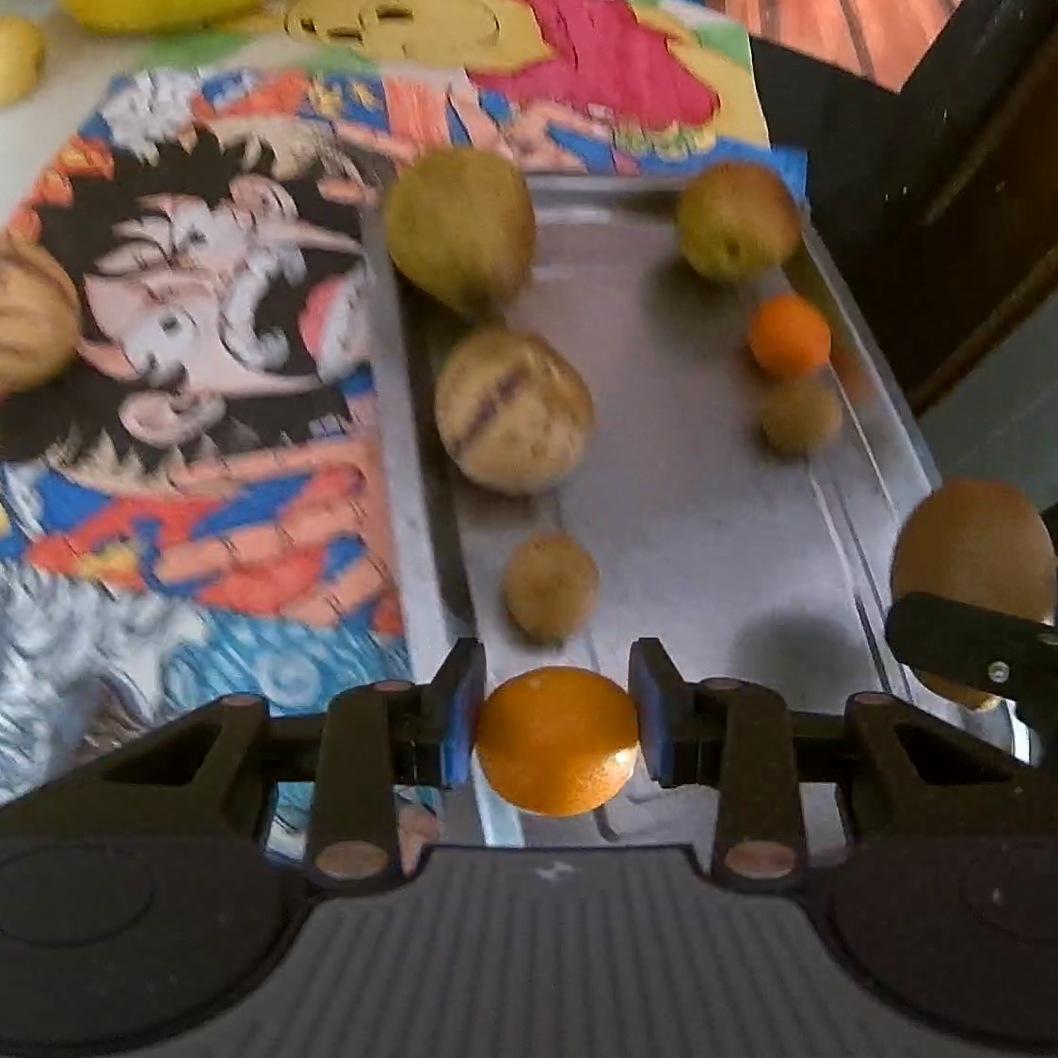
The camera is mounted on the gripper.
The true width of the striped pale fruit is 50 mm.
